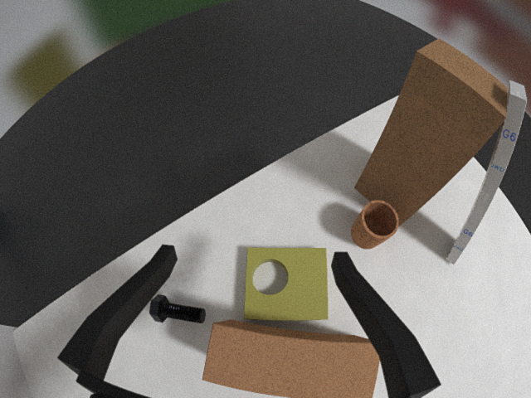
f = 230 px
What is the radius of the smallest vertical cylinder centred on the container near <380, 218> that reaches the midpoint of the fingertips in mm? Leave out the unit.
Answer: 152
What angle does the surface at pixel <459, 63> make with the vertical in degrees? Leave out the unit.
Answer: 90
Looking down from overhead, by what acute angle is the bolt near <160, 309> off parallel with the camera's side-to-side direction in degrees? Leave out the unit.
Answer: 3
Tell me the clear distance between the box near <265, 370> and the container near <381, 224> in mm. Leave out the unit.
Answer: 112
